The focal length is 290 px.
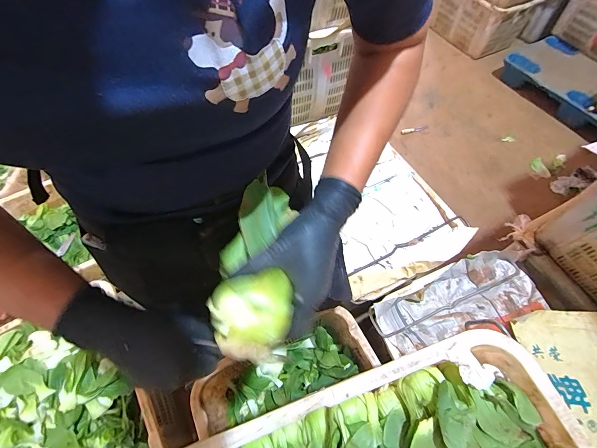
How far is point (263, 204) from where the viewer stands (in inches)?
12.06

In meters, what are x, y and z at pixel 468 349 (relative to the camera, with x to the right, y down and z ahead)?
(0.267, 0.197, 0.450)

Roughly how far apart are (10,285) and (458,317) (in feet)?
3.23

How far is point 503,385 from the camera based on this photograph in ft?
1.52

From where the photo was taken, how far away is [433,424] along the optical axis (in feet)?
1.45

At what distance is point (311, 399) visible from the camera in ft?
1.38

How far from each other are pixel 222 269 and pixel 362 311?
0.68m

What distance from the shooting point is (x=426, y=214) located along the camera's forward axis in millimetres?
1029

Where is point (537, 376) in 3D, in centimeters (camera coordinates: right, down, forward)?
(36.4, 23.2, 43.6)

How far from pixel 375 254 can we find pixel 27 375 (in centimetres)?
113.6

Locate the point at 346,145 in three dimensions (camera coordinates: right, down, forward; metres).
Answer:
(0.049, -0.080, 0.293)

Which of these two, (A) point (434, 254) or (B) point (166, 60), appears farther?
(A) point (434, 254)

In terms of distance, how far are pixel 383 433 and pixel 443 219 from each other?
0.75 m

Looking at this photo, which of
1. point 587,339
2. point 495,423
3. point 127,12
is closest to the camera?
point 127,12

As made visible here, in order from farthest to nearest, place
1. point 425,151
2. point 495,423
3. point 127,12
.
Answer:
point 425,151
point 495,423
point 127,12

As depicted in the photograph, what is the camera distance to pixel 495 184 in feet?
5.79

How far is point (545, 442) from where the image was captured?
45.4 centimetres

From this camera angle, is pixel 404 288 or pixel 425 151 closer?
pixel 404 288

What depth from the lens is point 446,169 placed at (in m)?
1.88

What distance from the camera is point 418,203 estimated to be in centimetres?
104.8

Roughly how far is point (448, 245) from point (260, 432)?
81.7 cm

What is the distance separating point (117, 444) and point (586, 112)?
2.95 meters

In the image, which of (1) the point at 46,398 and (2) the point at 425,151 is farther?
(2) the point at 425,151
